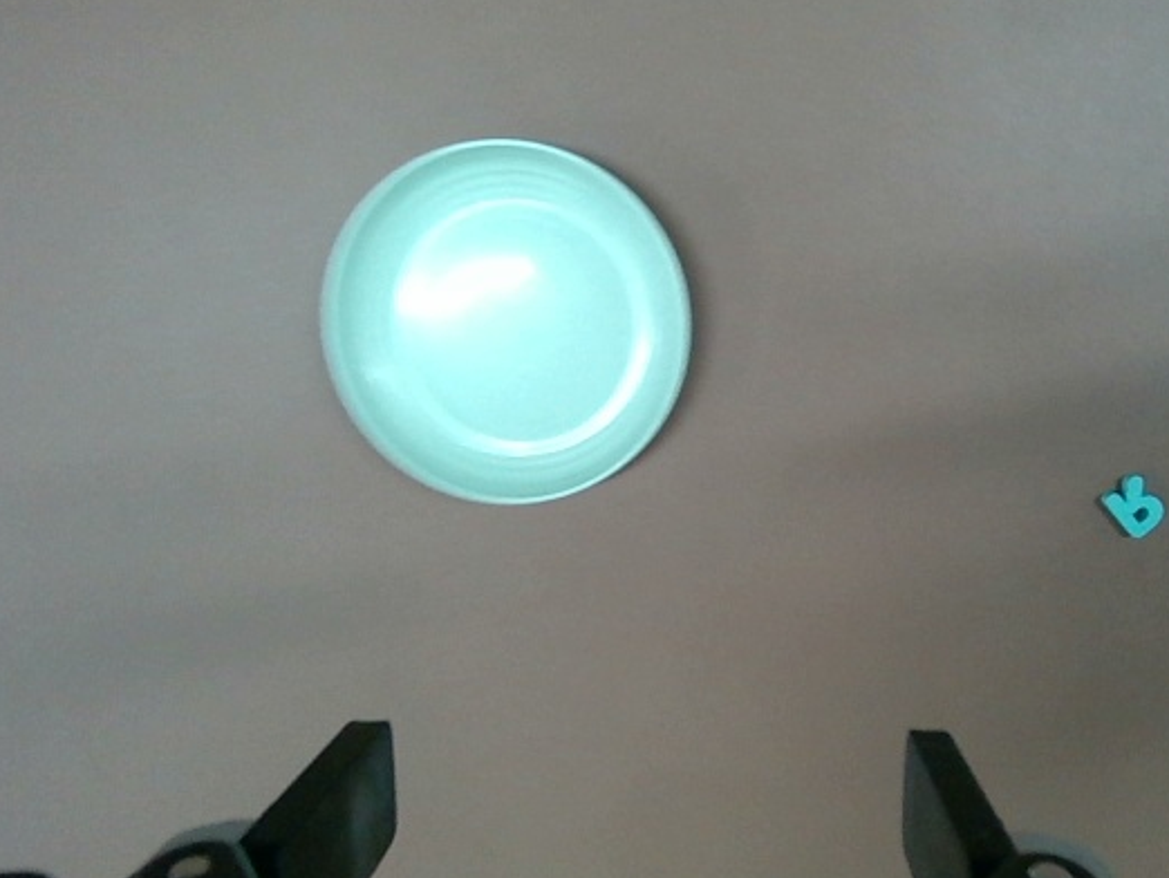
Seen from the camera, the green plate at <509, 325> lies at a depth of 0.499 m.
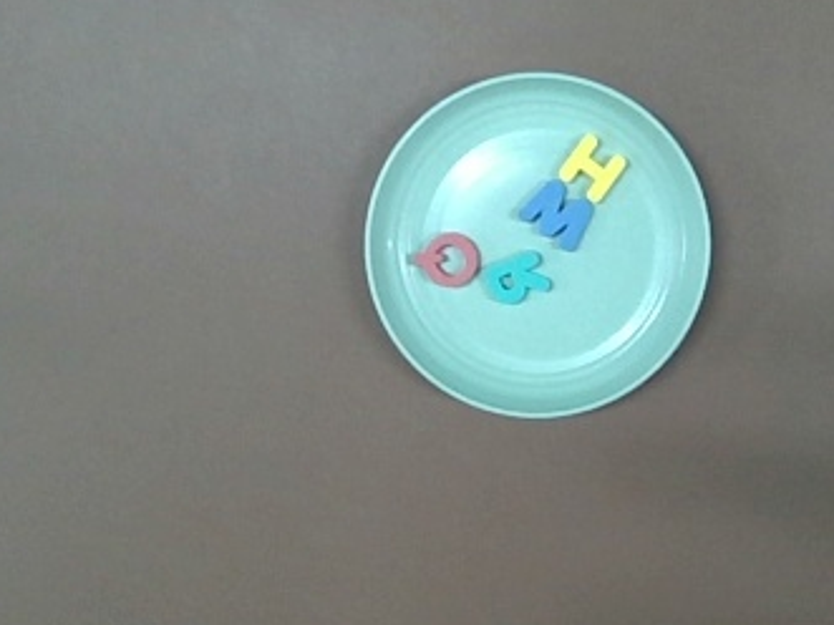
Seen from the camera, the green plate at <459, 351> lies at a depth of 0.593 m.
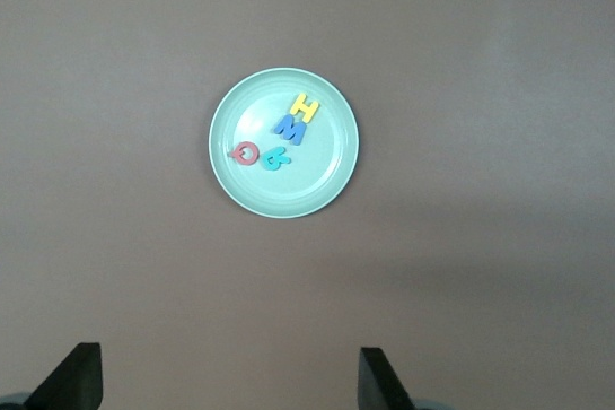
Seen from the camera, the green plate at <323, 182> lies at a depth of 0.603 m.
